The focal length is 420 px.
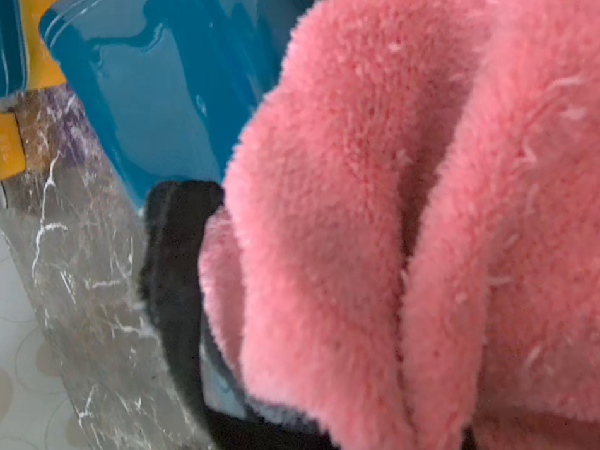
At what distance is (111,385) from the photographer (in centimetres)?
56.2

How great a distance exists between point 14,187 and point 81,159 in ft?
0.846

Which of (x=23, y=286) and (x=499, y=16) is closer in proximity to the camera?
(x=499, y=16)

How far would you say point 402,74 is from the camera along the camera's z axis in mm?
76

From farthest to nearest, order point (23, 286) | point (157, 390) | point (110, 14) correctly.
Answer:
point (23, 286), point (157, 390), point (110, 14)

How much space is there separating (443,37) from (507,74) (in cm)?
1.5

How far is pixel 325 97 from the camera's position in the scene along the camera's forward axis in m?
0.079

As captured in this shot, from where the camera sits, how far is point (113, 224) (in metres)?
0.403

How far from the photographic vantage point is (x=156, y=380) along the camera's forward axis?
0.446 metres

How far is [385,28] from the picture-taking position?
75 mm

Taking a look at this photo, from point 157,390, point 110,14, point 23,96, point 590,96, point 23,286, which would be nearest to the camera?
point 590,96

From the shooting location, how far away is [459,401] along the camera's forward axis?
0.238ft

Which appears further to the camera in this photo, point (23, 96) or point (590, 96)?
point (23, 96)

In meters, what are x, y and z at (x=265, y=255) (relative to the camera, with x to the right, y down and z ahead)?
(-0.005, 0.005, 0.082)

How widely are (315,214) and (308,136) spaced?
0.54 inches

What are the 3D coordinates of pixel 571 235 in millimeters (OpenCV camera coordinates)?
(50, 2, 70)

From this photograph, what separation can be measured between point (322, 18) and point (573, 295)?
69 millimetres

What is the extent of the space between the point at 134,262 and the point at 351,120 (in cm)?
34.8

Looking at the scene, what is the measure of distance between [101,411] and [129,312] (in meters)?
0.247

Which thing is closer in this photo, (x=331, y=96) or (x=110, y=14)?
(x=331, y=96)

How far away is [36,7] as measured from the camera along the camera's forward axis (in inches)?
13.20

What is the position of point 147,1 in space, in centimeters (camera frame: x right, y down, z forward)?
(-6.3, -9.1, 19.5)

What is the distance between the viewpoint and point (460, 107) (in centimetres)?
7.6
